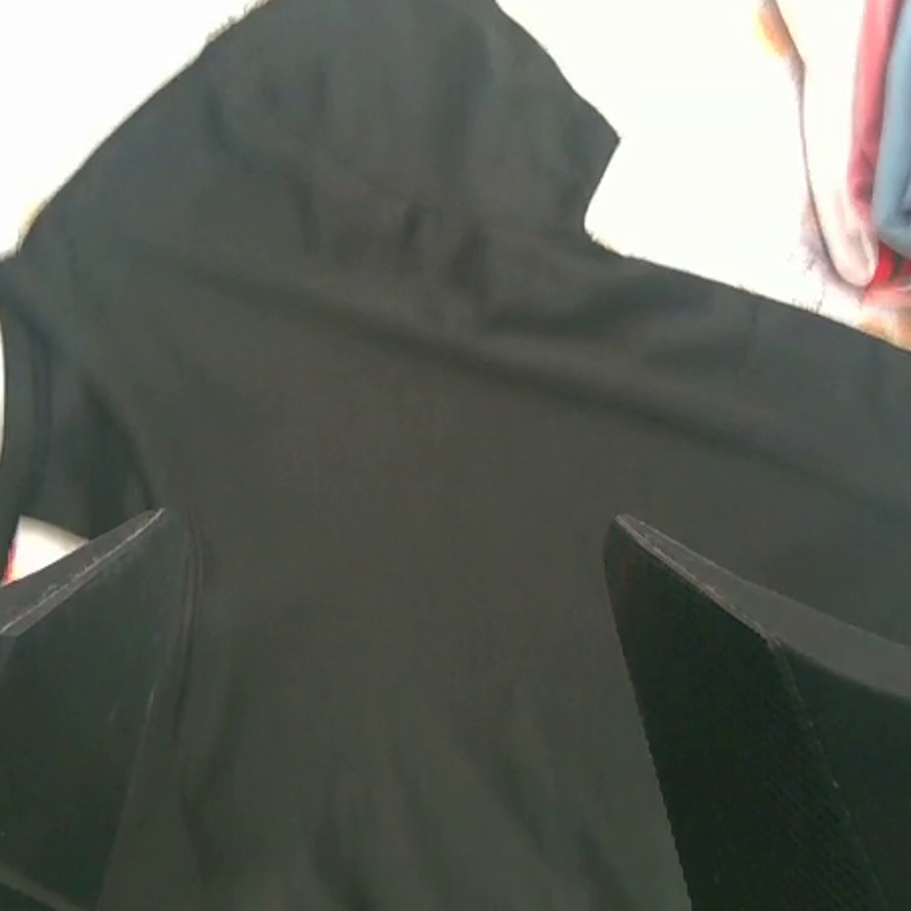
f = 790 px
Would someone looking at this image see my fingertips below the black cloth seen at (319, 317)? Yes.
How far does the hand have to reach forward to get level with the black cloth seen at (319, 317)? 5.6 inches.
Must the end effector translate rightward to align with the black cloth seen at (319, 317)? no
